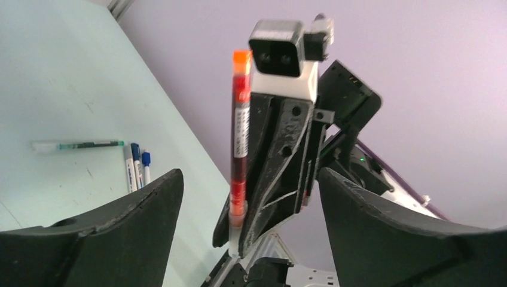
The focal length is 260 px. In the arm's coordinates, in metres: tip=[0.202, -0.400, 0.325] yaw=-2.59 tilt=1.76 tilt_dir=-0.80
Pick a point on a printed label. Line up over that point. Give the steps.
Printed label: pixel (241, 112)
Where the gripper would land: (240, 181)
Gap right in the image ≈ -0.030 m
Gap up in the image ≈ 0.010 m
Image right, in the arm's axes = (cos(yaw), sin(yaw)) = (cos(-2.59), sin(-2.59)) = (-0.852, -0.524)
Image up, in the arm's axes = (-sin(yaw), cos(yaw)) = (0.524, -0.852)
Move = gap right × image right + gap up × image up = -0.030 × (-0.852, -0.524) + 0.010 × (0.524, -0.852) = (0.031, 0.007) m
Target = tip + move = (0.202, -0.400) + (0.031, 0.007) = (0.233, -0.393) m
Length of the move = √(0.031² + 0.007²) = 0.032 m
Lined up before the move (within 0.02 m)? 0.032 ≥ 0.02, so no
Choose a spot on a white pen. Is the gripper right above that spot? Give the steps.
White pen: pixel (127, 150)
Where the gripper would land: (240, 181)
Gap right in the image ≈ -0.017 m
Gap up in the image ≈ 0.290 m
Image right, in the arm's axes = (cos(yaw), sin(yaw)) = (cos(-2.59), sin(-2.59)) = (-0.852, -0.524)
Image up, in the arm's axes = (-sin(yaw), cos(yaw)) = (0.524, -0.852)
Move = gap right × image right + gap up × image up = -0.017 × (-0.852, -0.524) + 0.290 × (0.524, -0.852) = (0.166, -0.238) m
Target = tip + move = (0.202, -0.400) + (0.166, -0.238) = (0.368, -0.638) m
Length of the move = √(0.166² + (-0.238)²) = 0.290 m
Lined up (within 0.02 m)? 0.290 ≥ 0.02, so no
